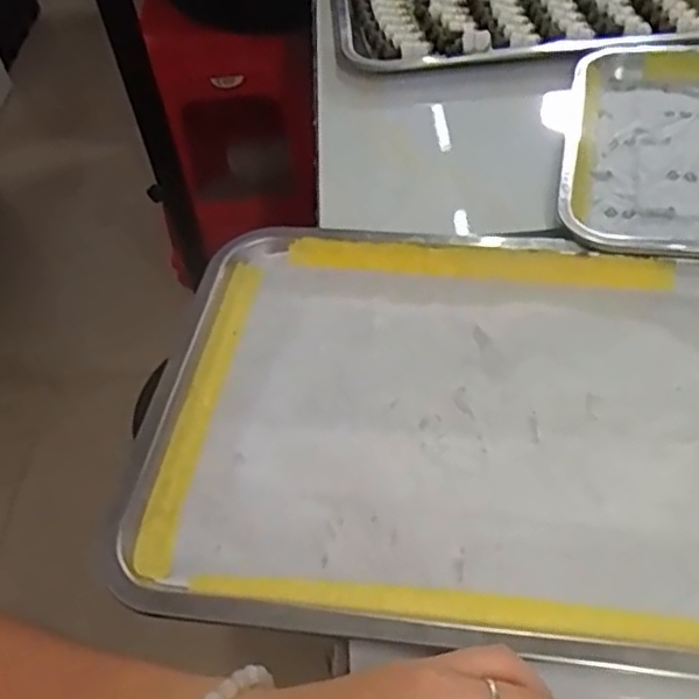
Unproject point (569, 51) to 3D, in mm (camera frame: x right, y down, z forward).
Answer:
(188, -254, 623)

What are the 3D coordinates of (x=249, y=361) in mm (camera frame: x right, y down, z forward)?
(-60, 8, 459)

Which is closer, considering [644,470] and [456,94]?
[644,470]

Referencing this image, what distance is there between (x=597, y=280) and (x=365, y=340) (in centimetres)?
15.2

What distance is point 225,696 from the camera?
29.0cm

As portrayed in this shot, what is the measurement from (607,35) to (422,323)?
0.36m

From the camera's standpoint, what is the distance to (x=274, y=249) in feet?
1.65

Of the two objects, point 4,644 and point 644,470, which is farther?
point 644,470

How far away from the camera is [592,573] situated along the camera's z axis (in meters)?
0.35

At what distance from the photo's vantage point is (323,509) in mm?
383

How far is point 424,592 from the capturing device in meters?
0.35

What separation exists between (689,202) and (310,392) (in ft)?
0.96

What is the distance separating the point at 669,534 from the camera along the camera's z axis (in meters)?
0.35

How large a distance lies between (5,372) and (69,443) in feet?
0.69

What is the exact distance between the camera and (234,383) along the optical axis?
0.45 m

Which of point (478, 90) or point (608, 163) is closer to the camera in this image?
point (608, 163)

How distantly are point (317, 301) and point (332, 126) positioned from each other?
0.24 meters

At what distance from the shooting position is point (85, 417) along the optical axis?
1.63 m

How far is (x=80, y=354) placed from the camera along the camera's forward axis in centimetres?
167.0

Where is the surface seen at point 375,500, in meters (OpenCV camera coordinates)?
(0.014, 0.077, 0.381)

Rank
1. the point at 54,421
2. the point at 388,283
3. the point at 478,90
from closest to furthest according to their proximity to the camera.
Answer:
the point at 388,283
the point at 478,90
the point at 54,421

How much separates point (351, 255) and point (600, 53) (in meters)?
0.31

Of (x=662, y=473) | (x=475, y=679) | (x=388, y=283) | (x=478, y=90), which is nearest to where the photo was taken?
(x=475, y=679)
